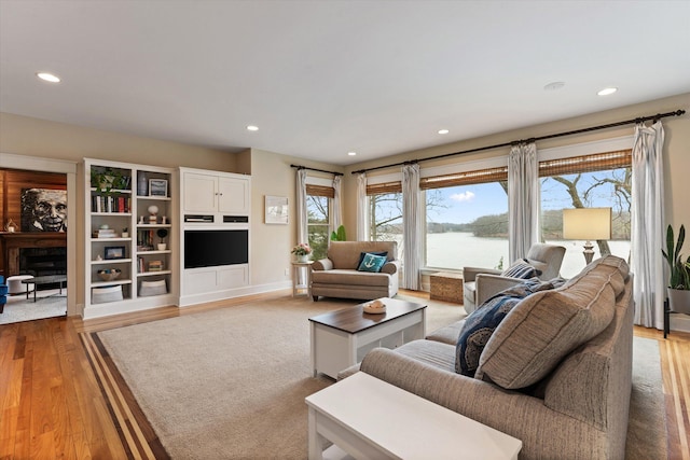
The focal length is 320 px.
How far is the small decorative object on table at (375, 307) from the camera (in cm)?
272.9
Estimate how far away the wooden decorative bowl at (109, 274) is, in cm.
452.0
